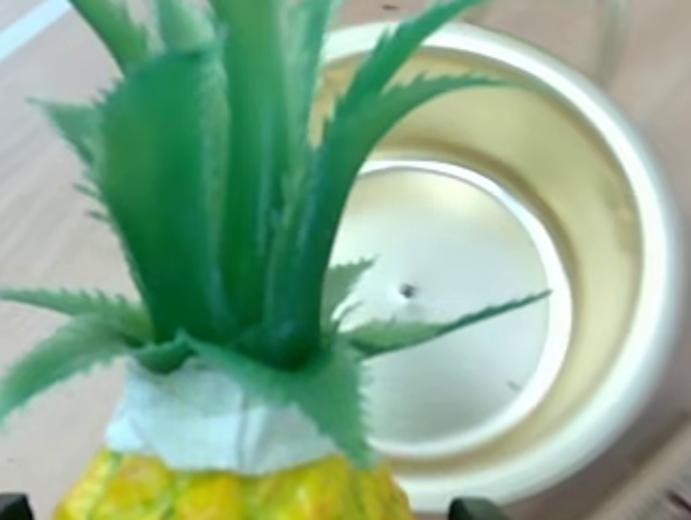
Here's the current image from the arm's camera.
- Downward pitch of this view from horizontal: 72°
